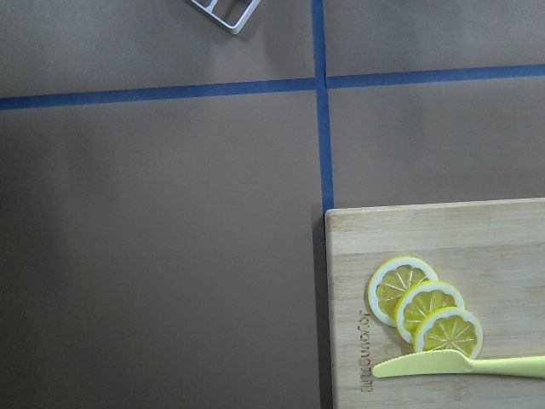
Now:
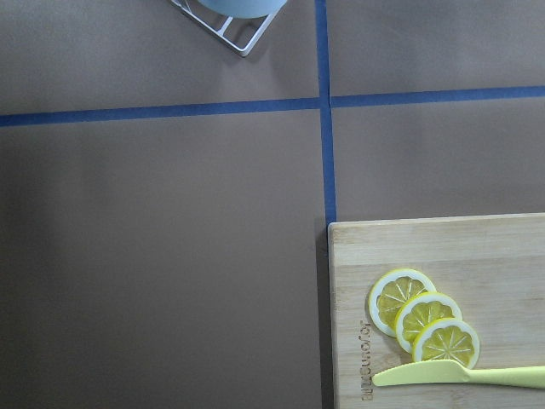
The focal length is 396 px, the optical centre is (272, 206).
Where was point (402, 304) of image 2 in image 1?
[402, 293]
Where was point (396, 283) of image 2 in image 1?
[396, 271]
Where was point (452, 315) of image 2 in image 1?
[455, 304]
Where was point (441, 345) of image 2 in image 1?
[443, 335]
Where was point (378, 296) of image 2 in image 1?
[378, 286]
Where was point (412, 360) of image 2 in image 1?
[413, 350]
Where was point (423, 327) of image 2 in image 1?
[425, 317]
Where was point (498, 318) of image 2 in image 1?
[502, 306]
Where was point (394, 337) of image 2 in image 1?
[394, 328]
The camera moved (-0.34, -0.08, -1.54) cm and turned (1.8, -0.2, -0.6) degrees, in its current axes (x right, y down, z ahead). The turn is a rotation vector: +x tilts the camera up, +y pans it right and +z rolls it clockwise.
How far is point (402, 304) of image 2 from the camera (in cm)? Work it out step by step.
Match in image 1: (402, 293)
Lens distortion: small
Corrected for the turn = (402, 293) rotated by (-1.8, 0.2, 0.6) degrees = (404, 308)
Disparity in y = 308 − 304 = 4 px, too small to triangulate
Estimated depth ≈ 33.7 cm
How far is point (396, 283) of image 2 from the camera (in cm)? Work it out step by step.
Match in image 1: (396, 271)
Lens distortion: small
Corrected for the turn = (396, 271) rotated by (-1.8, 0.2, 0.6) degrees = (397, 285)
Disparity in y = 285 − 283 = 2 px, too small to triangulate
Estimated depth ≈ 33.6 cm
